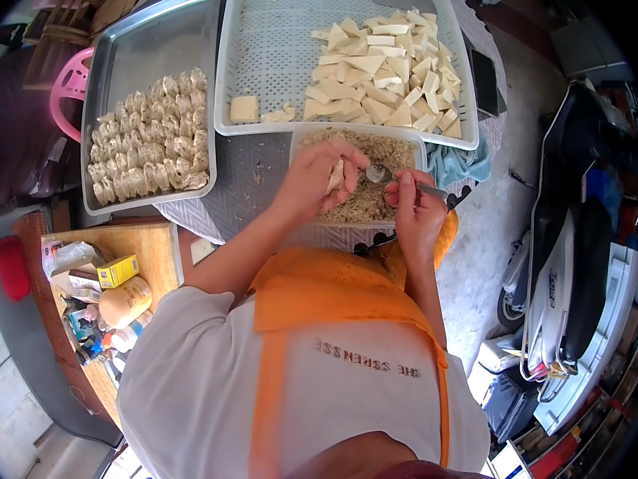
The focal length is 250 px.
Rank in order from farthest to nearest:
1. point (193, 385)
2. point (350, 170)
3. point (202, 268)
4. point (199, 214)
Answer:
point (199, 214)
point (202, 268)
point (350, 170)
point (193, 385)

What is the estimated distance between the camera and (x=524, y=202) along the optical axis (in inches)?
41.56

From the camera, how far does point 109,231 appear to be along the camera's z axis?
530 millimetres

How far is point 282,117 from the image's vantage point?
1.179 feet

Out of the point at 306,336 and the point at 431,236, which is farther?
the point at 431,236

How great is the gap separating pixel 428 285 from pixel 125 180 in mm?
556

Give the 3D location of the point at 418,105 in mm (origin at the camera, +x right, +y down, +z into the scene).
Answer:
(180, -237, 361)

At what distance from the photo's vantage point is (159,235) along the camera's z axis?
1.799 feet

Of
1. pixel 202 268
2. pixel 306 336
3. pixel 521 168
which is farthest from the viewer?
pixel 521 168

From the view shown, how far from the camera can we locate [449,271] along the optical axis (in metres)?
1.190

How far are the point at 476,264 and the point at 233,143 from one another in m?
1.368

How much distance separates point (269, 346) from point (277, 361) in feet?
0.050

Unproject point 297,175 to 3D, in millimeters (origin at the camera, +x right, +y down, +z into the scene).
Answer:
(-24, -72, 270)

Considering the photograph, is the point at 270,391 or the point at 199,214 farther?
the point at 199,214

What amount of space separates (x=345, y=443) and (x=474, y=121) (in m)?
0.506

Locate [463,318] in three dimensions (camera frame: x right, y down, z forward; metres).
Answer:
(0.906, 0.473, 1.276)

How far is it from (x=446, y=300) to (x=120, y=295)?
1.474m

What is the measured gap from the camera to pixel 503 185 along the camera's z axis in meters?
1.106

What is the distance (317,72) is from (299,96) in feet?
0.181

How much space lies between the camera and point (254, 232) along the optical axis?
301mm

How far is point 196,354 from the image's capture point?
0.152 m

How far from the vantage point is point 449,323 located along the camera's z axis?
1.280 m
